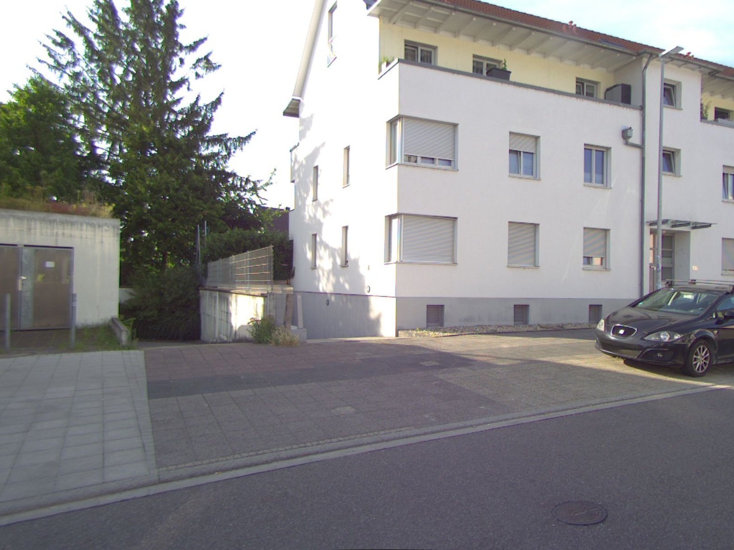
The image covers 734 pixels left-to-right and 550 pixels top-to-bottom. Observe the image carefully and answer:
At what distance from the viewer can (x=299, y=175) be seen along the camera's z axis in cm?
2062

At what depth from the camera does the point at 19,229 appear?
444 inches

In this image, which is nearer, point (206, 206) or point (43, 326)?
point (43, 326)

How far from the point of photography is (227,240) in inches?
816

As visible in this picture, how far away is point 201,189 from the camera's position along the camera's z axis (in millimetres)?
25779

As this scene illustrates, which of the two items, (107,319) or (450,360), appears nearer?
(450,360)

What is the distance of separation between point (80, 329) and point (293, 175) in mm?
12254

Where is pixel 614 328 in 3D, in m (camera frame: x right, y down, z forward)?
(4.39, 0.91, 7.82)

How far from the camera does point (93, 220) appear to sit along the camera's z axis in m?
12.1

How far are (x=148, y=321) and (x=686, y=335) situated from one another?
21934 mm

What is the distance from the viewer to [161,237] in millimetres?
24051

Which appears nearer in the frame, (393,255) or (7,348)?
(7,348)

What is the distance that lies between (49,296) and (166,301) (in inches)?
445

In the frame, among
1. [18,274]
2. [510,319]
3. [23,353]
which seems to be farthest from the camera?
[510,319]

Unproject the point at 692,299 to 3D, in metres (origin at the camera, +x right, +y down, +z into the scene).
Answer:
(7.18, 0.52, 9.61)

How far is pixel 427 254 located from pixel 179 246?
1666 centimetres

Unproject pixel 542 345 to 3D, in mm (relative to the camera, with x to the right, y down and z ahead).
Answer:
(3746, 1440, 9451)

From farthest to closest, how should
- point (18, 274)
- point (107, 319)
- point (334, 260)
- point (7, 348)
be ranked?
point (334, 260) → point (107, 319) → point (18, 274) → point (7, 348)

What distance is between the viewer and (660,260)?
55.6 feet

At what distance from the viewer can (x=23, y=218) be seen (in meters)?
11.3

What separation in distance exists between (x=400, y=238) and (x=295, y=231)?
8.97 m

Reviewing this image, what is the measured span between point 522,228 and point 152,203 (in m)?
18.0

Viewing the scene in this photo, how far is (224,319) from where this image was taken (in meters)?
15.7
